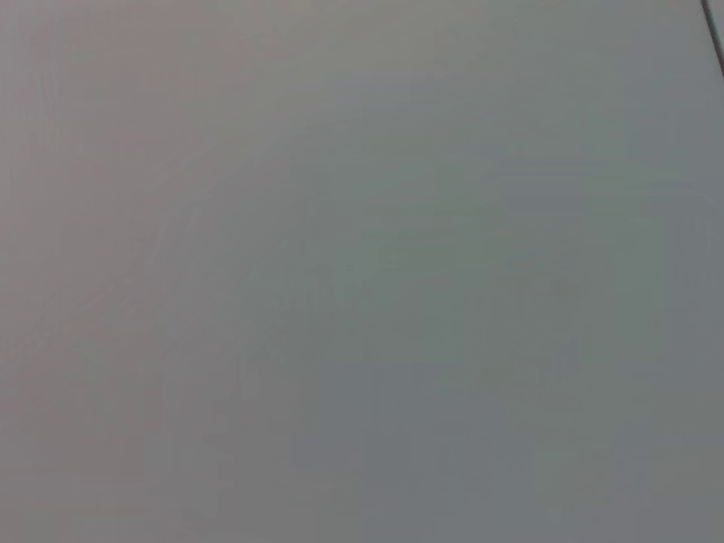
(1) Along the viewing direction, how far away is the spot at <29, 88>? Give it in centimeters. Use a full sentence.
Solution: Along the camera's viewing axis, the spot at <29, 88> is 36.5 cm out.
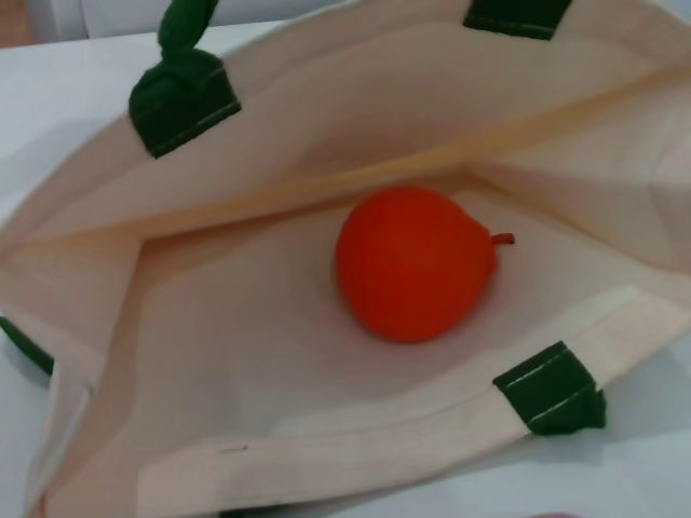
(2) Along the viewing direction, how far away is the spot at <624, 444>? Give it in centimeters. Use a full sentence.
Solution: Along the camera's viewing axis, the spot at <624, 444> is 33.1 cm out.
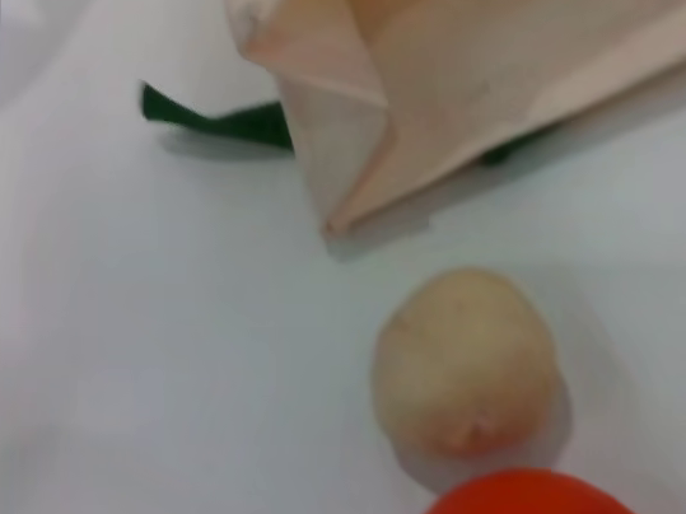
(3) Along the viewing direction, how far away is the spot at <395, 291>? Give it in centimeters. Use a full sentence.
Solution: Along the camera's viewing axis, the spot at <395, 291> is 30.8 cm out.
